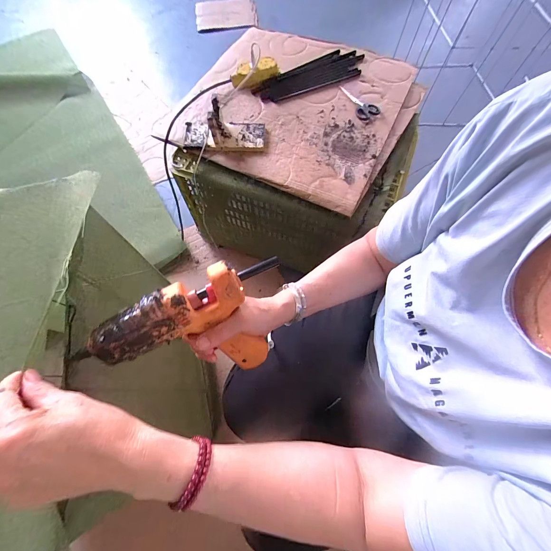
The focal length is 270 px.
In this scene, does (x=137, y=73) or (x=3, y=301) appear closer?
(x=3, y=301)

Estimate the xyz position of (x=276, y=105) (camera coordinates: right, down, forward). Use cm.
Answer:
(0.3, -45.5, 73.4)

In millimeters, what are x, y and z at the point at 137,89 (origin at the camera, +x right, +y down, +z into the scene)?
(-624, -845, 1242)

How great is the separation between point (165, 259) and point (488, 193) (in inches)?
33.44

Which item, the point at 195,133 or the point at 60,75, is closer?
the point at 195,133

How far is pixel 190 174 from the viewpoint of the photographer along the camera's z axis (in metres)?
0.689

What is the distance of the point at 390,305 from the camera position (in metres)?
0.342

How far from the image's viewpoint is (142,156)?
3.619 feet

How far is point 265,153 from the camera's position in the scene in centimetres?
67.5

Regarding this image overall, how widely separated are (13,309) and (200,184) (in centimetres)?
50.7

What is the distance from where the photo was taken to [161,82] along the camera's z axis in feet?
4.127

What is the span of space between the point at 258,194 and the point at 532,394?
591 mm

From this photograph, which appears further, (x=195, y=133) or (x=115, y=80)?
(x=115, y=80)

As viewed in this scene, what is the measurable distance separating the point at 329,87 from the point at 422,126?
1.957 ft

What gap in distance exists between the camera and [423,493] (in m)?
0.223

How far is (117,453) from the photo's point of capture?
0.205 metres

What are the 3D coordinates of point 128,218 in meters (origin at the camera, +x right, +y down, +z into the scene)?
(-0.520, -0.203, 0.973)

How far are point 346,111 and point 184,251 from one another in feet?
2.078

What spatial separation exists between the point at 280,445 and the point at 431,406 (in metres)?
0.159

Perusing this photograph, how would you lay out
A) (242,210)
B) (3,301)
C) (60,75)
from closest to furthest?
(3,301) < (242,210) < (60,75)

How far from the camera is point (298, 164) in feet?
2.156

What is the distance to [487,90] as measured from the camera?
3.653 ft

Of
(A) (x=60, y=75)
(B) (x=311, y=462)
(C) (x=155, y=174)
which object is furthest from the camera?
(A) (x=60, y=75)
